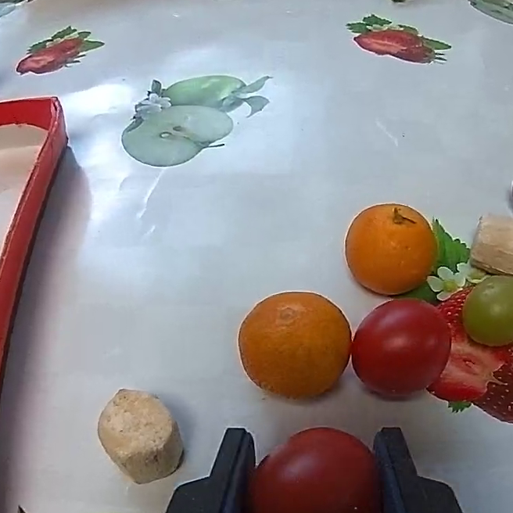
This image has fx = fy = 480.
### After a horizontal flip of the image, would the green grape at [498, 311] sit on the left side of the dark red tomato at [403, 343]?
yes

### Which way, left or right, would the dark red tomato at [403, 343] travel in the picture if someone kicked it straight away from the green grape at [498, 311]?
left

